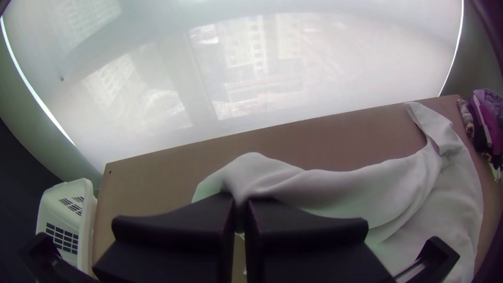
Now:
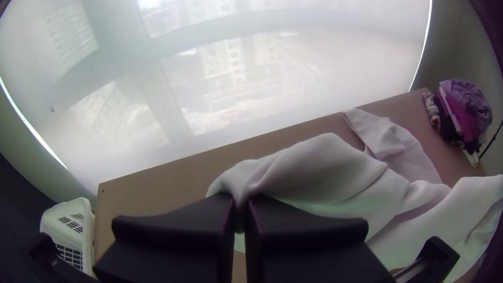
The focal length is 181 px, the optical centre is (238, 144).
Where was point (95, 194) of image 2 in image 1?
[101, 174]
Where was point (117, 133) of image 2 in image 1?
[134, 109]
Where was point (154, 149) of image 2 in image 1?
[175, 131]
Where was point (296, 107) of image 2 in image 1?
[334, 99]
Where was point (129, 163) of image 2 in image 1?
[144, 144]
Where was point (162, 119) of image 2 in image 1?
[187, 97]
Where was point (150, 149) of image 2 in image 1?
[169, 130]
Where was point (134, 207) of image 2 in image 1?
[145, 196]
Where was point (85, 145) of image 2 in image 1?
[97, 121]
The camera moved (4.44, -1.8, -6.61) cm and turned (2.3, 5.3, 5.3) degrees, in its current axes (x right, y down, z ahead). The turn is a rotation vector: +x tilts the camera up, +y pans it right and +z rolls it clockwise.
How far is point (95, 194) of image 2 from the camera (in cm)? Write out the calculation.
Match in image 1: (101, 174)
Lens distortion: too large to triangulate
Depth ≈ 70.0 cm
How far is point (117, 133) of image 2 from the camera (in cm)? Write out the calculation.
Match in image 1: (134, 109)
Lens distortion: too large to triangulate
Depth ≈ 52.8 cm
